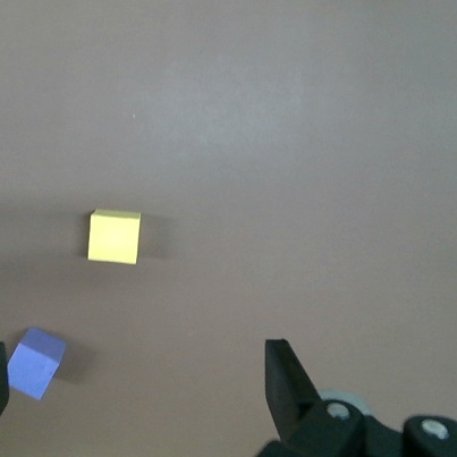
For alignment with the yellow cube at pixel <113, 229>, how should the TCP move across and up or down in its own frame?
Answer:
Left 53mm / down 43mm
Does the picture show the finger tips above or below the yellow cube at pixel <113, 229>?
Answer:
Below
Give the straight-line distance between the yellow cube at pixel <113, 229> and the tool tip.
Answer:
About 409mm
